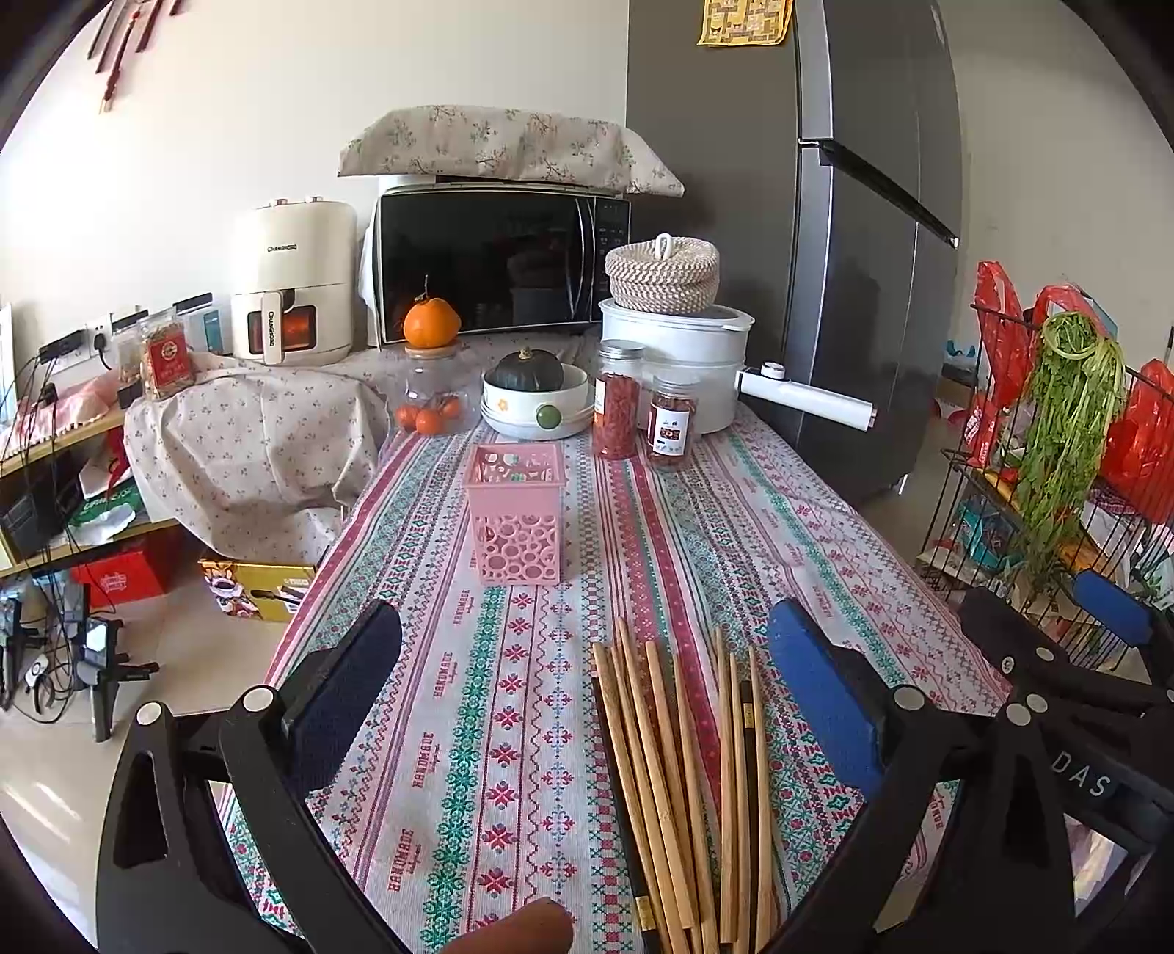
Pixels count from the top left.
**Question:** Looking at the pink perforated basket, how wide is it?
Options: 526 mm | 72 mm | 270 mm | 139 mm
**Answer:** 72 mm

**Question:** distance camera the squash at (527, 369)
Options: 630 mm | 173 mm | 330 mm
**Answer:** 630 mm

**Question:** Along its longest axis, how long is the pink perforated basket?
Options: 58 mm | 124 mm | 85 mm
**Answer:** 124 mm

